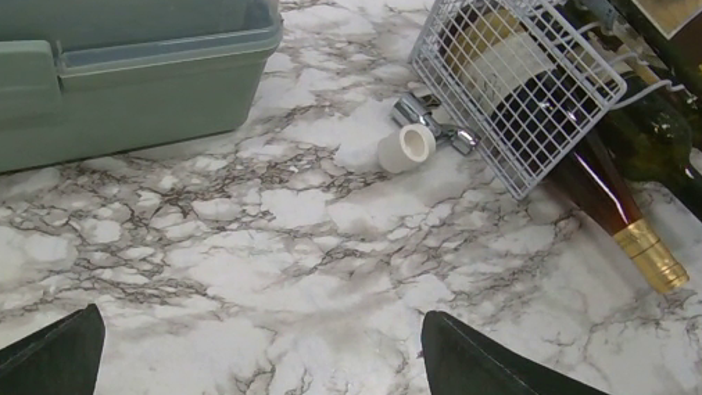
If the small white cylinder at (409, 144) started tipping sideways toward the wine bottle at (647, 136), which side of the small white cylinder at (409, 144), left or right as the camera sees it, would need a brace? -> right
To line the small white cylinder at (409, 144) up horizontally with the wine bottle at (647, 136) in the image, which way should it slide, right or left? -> right
